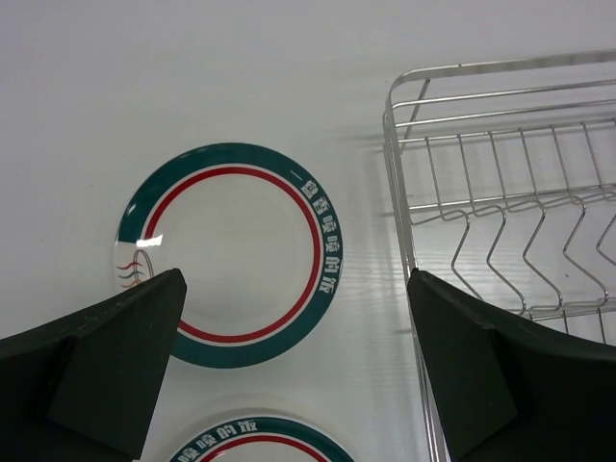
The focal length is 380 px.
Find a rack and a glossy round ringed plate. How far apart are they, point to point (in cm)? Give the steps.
Rack: pixel (501, 175), depth ≈ 36.3 cm
Glossy round ringed plate: pixel (232, 214), depth ≈ 35.0 cm
Gap in the image plane ≈ 26.0 cm
Depth gap = 36.3 − 35.0 = 1.3 cm
Distance = √(gap in the image plane² + depth gap²) = √(26.0² + 1.3²) = 26.0 cm
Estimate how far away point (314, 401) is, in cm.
32.8
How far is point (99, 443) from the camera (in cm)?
9.0
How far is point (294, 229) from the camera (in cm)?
34.8
